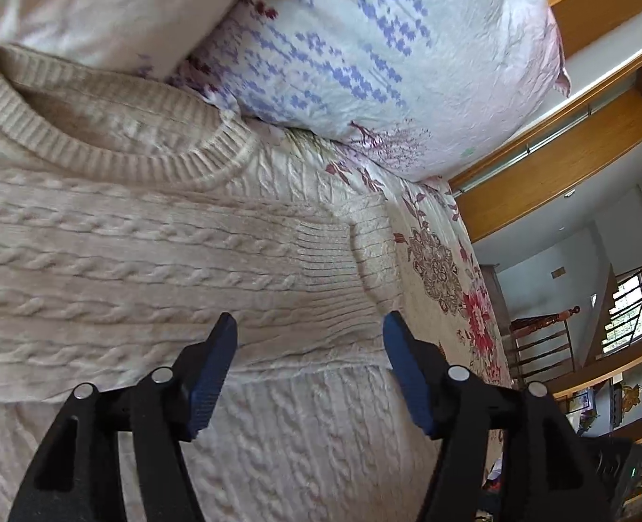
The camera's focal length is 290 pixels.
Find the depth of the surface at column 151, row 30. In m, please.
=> It's roughly 0.092 m from the lens.
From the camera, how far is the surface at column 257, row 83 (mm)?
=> Close to 178 mm.
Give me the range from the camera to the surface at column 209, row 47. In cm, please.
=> Approximately 15.1 cm.
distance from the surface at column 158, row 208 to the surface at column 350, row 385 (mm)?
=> Close to 167 mm.
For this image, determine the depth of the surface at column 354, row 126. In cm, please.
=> The surface at column 354, row 126 sits about 24.0 cm away.
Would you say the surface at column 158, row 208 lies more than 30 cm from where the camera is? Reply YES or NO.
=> NO
